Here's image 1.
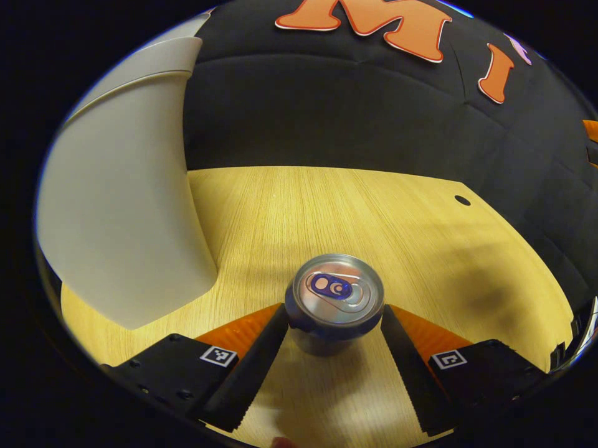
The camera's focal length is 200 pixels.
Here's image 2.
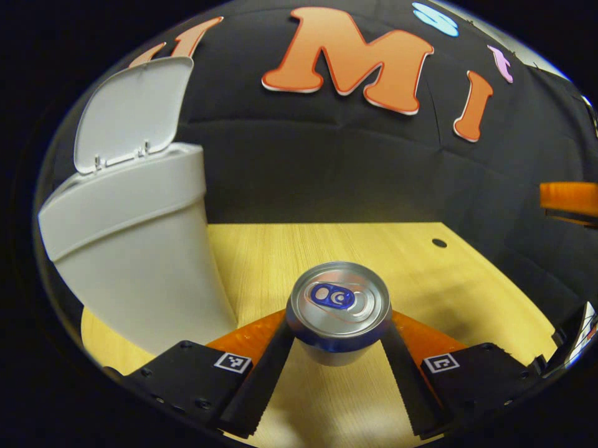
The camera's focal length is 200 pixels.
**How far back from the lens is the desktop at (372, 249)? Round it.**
Roughly 52 cm.

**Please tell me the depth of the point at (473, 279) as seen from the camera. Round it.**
Roughly 38 cm.

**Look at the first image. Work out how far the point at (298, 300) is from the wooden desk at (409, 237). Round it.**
Roughly 29 cm.

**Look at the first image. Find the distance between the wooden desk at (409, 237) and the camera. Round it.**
Roughly 32 cm.

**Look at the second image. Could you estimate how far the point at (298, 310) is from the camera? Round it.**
Roughly 10 cm.

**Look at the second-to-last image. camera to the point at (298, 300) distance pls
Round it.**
Roughly 12 cm.

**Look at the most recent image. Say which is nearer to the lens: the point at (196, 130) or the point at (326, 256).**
The point at (196, 130).

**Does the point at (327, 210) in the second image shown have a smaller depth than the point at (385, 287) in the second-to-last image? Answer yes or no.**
No.

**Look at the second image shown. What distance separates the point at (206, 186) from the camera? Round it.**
Roughly 47 cm.

